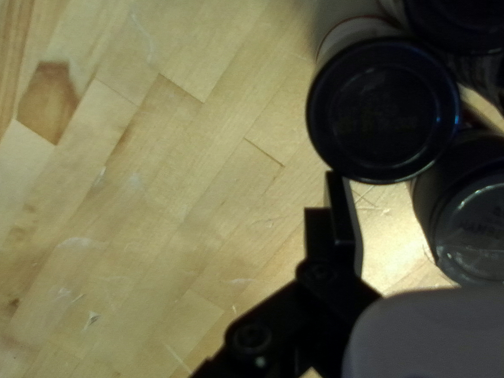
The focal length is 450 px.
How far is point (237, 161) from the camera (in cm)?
25.6
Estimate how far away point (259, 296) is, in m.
0.289
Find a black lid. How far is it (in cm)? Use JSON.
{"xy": [384, 99], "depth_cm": 12.7}
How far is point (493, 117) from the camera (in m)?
0.236
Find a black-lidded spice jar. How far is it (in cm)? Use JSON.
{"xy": [496, 214], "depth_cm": 13.3}
